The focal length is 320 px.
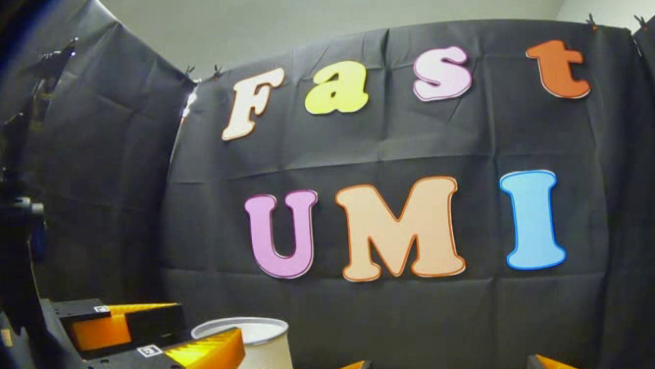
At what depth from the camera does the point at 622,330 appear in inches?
15.92

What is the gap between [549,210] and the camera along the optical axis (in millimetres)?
558

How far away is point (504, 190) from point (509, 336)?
38.2 centimetres

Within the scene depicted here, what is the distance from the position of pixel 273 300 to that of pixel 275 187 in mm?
349

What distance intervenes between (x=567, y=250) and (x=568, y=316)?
177 mm

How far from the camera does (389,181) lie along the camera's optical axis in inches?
29.13

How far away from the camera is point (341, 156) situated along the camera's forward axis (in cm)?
81.8

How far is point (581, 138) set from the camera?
1.837ft

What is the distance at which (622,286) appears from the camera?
1.428 feet

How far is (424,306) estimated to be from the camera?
62.8 centimetres

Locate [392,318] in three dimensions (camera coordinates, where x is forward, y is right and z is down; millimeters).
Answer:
(655, 134, 350)

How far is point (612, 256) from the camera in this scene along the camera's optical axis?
0.464m

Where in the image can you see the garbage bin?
[255, 362]

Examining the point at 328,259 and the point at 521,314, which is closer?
the point at 521,314

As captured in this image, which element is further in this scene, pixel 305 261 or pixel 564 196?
pixel 305 261

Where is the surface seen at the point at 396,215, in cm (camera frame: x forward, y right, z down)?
(71.3, 16.0, 8.2)

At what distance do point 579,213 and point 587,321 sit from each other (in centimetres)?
29.6
